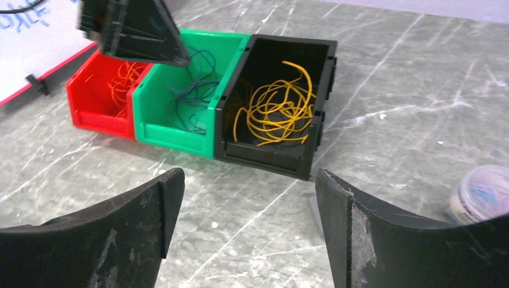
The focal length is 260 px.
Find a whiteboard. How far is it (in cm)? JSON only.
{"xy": [43, 40], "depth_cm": 47.2}
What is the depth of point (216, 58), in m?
0.416
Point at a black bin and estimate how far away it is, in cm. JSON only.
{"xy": [283, 158], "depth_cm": 30.2}
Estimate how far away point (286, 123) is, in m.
0.369
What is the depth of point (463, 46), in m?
0.409
